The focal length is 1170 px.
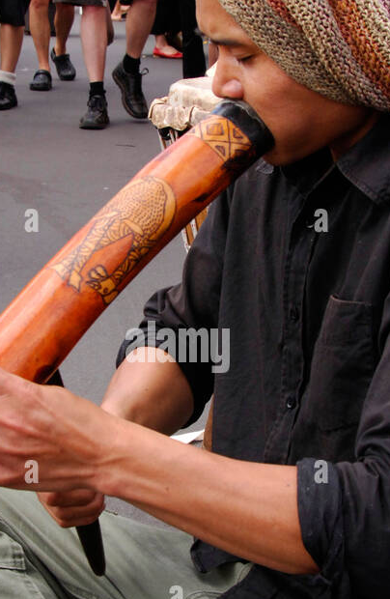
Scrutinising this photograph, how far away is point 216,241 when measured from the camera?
6.53 feet

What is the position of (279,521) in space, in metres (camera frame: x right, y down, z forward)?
(0.10, 0.27, 1.42)

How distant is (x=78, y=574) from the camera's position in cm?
192

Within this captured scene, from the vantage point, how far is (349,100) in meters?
1.56

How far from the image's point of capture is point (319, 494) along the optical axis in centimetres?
141

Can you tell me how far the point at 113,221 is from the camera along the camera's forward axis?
156cm

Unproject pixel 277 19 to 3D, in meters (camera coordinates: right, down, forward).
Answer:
(0.10, -0.35, 1.50)

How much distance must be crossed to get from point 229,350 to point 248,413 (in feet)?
0.36

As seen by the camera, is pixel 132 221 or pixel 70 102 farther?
pixel 70 102

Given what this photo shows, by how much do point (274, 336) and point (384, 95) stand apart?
422 mm

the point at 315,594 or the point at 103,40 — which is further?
the point at 103,40

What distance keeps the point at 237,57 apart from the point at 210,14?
2.6 inches

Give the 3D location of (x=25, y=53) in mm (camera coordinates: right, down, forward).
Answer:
(-1627, -2347, 11441)

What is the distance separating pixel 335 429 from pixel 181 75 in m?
7.90

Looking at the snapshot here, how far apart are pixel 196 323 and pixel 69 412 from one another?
651 millimetres

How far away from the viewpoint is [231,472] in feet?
4.75

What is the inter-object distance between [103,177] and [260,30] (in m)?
4.79

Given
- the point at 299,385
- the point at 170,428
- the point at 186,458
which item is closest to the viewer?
the point at 186,458

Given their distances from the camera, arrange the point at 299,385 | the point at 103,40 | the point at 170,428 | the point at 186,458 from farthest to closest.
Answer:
the point at 103,40, the point at 170,428, the point at 299,385, the point at 186,458

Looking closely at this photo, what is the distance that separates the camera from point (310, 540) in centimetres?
140

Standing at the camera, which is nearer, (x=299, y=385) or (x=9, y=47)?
(x=299, y=385)

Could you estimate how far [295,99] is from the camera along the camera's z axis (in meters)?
1.57

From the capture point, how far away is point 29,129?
744cm
